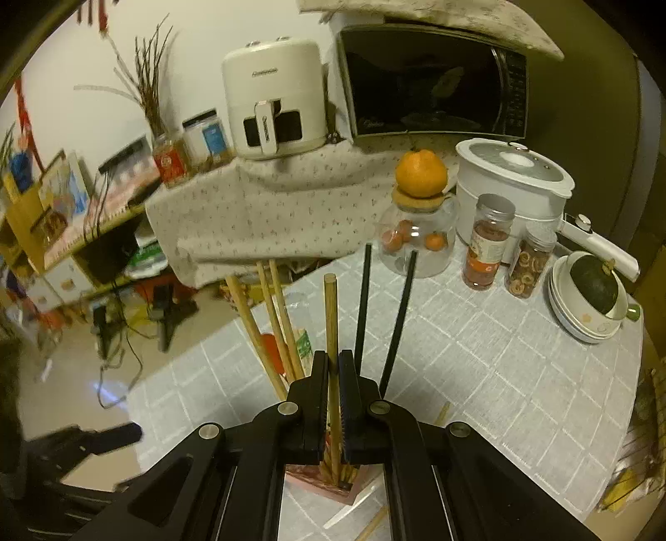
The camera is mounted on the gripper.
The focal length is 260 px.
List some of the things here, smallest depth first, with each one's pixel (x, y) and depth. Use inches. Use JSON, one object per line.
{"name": "white electric pot", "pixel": [539, 189], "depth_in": 10.3}
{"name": "clear glass jar", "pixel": [495, 216], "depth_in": 11.1}
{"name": "jar with grey lid", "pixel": [532, 254], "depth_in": 11.7}
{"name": "orange fruit", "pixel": [421, 174], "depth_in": 12.3}
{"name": "clear glass jar", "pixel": [427, 227], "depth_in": 14.3}
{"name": "orange fruit", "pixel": [433, 241], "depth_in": 15.0}
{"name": "orange fruit", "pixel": [392, 241], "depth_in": 15.5}
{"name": "white air fryer", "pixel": [275, 98], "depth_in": 16.3}
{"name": "clear glass jar", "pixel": [170, 157], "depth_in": 18.5}

